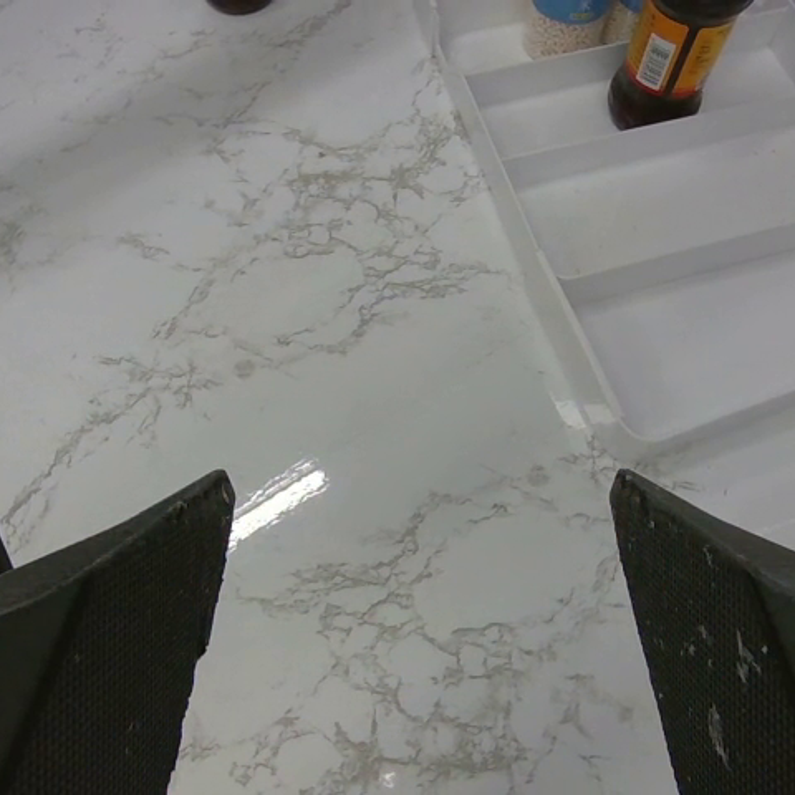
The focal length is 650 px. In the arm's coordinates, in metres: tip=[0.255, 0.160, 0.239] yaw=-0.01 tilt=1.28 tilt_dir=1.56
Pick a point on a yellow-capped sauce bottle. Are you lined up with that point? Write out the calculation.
Yellow-capped sauce bottle: at (679, 40)
Where the gripper would land if lowered straight down: (416, 603)
Offset right in the image: about 0.163 m
Offset up in the image: about 0.322 m
Image right, in the arm's axes = (cos(yaw), sin(yaw)) = (cos(-0.01), sin(-0.01)) = (1.000, -0.010)
Image up, in the arm's axes = (-sin(yaw), cos(yaw)) = (0.010, 1.000)
Move = offset right * image right + offset up * image up = 0.163 * (1.000, -0.010) + 0.322 * (0.010, 1.000) = (0.166, 0.320) m
Target = tip + move = (0.255, 0.160) + (0.166, 0.320) = (0.421, 0.480) m
Length of the move = sqrt(0.166^2 + 0.320^2) = 0.360 m
Lined up (within 0.02 m)? 0.360 >= 0.02, so no
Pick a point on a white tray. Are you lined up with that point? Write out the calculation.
White tray: at (731, 260)
Where the gripper would land if lowered straight down: (416, 603)
Offset right in the image: about 0.210 m
Offset up in the image: about 0.215 m
Image right, in the arm's axes = (cos(yaw), sin(yaw)) = (cos(-0.01), sin(-0.01)) = (1.000, -0.010)
Image up, in the arm's axes = (-sin(yaw), cos(yaw)) = (0.010, 1.000)
Move = offset right * image right + offset up * image up = 0.210 * (1.000, -0.010) + 0.215 * (0.010, 1.000) = (0.212, 0.213) m
Target = tip + move = (0.255, 0.160) + (0.212, 0.213) = (0.467, 0.373) m
Length of the move = sqrt(0.212^2 + 0.213^2) = 0.301 m
Lined up (within 0.02 m)? 0.301 >= 0.02, so no
